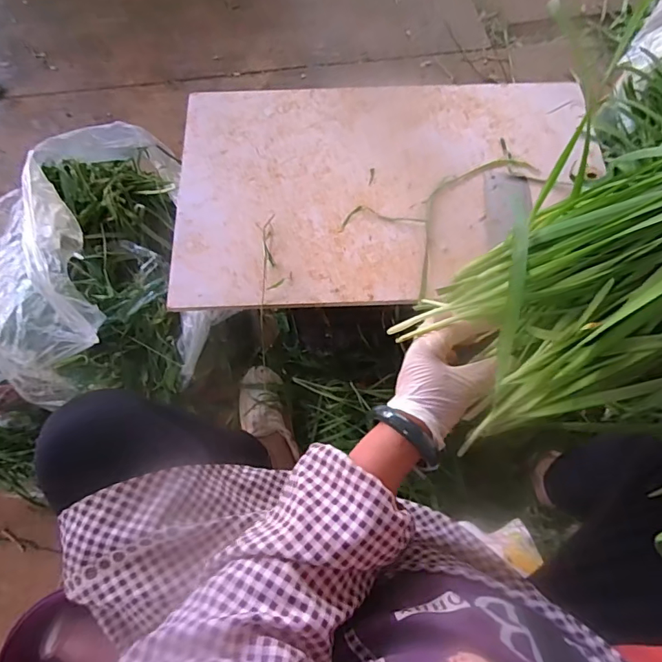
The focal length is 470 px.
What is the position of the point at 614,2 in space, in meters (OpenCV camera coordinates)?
(0.845, -0.977, 1.406)

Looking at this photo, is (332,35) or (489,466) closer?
(489,466)

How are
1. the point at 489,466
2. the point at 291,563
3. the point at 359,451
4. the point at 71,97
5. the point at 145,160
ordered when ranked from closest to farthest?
the point at 291,563 < the point at 359,451 < the point at 489,466 < the point at 145,160 < the point at 71,97

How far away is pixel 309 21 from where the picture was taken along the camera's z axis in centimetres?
136.5

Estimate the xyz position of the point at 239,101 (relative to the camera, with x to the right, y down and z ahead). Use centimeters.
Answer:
(-15.8, -39.7, 81.6)

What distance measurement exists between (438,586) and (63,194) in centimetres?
86.7

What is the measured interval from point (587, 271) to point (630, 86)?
59.7cm

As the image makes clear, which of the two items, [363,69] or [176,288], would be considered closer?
[176,288]

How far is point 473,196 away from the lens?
0.726 metres

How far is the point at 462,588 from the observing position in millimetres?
362

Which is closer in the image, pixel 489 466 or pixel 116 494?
pixel 116 494

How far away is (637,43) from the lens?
75.7 centimetres

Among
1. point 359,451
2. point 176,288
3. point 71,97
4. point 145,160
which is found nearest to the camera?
point 359,451

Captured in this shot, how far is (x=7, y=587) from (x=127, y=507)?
64.5 centimetres

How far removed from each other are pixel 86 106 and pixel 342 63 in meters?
0.693

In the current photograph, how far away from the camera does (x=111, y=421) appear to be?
0.483 meters

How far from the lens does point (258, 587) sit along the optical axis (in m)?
0.322

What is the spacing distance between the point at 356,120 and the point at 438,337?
0.517 metres

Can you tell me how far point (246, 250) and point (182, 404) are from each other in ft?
0.914

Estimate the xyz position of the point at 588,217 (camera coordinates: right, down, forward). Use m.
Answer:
(0.186, -0.082, 0.341)

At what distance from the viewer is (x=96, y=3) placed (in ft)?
4.566

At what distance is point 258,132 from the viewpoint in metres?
0.784

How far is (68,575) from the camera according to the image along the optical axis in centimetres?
39.6
